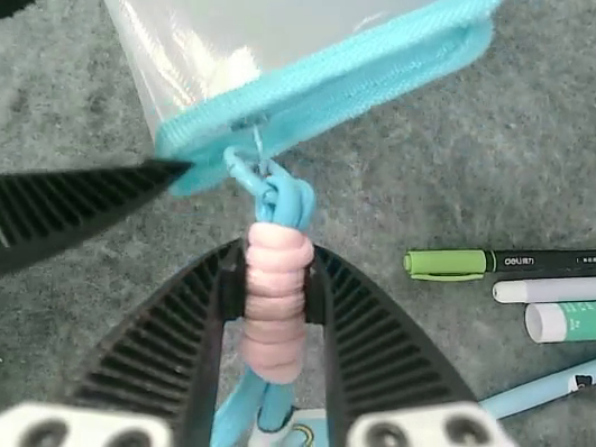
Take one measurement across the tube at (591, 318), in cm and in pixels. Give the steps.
Real span ≈ 2.0 cm
Edges: (591, 301), (592, 341)
Span in the image = √((592 - 591)² + (341 - 301)²) = 40 px
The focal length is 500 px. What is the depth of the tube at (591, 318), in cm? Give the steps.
Distance from the camera = focal length · real span / span in the image = 500 · 2.0 / 40 = 25.0 cm
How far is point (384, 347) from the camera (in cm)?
9.6
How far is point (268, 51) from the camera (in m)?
0.25
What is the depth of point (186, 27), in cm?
25.1
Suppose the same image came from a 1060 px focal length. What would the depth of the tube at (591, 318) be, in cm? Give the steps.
Distance from the camera = focal length · real span / span in the image = 1060 · 2.0 / 40 = 53.0 cm
